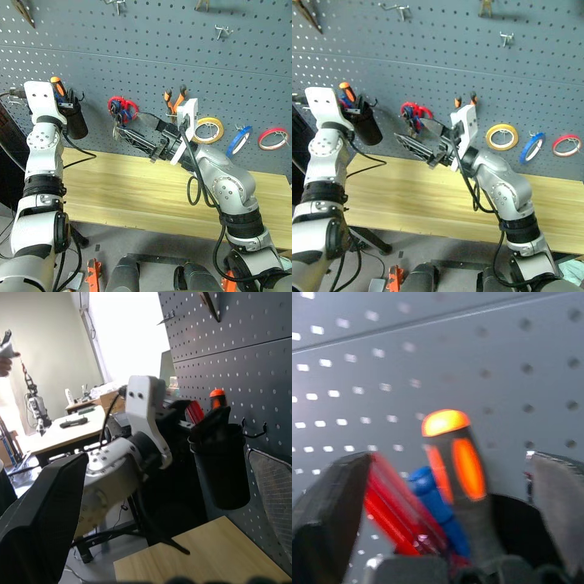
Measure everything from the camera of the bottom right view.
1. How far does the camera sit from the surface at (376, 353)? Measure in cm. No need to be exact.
That's 20 cm.
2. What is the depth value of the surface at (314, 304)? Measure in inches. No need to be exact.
Maybe 8 in.
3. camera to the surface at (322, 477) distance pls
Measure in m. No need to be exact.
It's roughly 0.08 m from the lens.
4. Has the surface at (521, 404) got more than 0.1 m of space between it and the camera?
yes
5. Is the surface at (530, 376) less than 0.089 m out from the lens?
no
